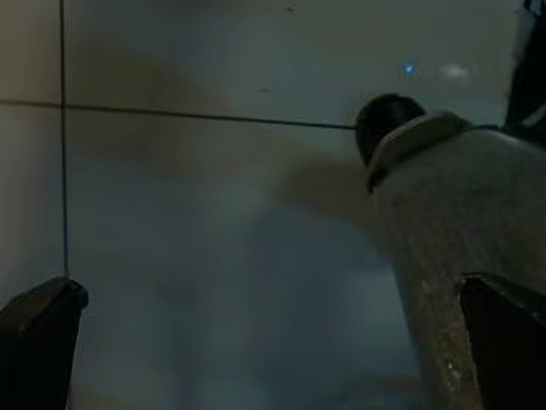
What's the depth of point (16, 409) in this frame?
7.6cm
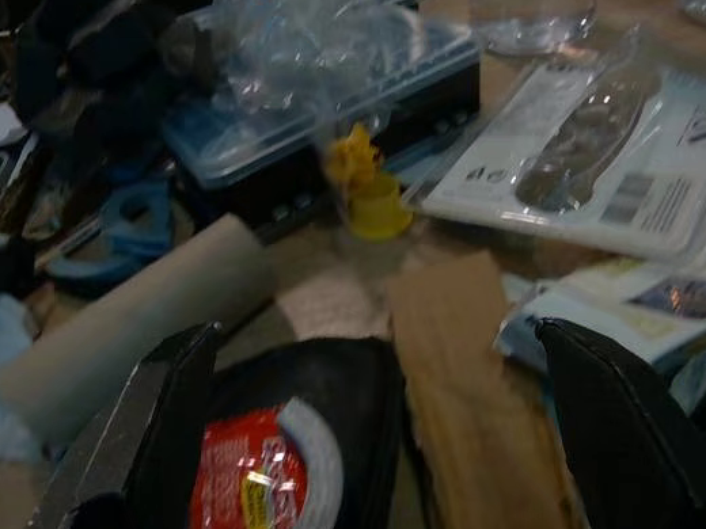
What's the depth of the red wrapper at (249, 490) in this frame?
15.8cm
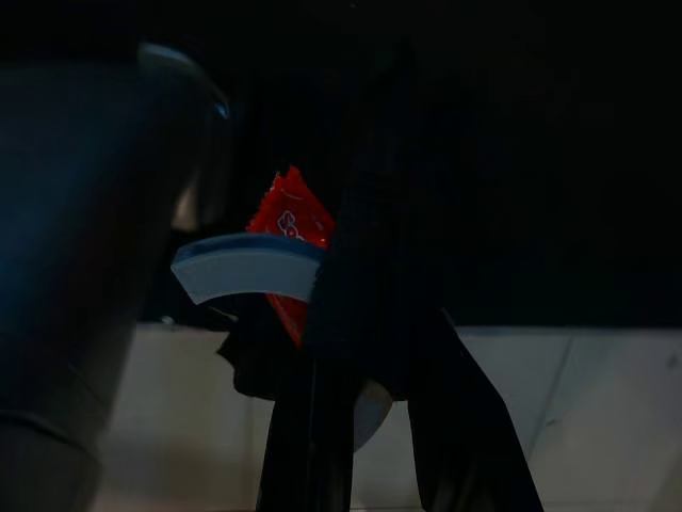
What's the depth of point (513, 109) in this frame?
42.1cm
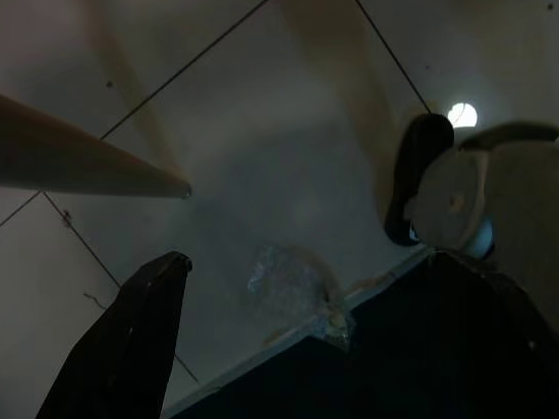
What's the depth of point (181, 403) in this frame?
70.8cm
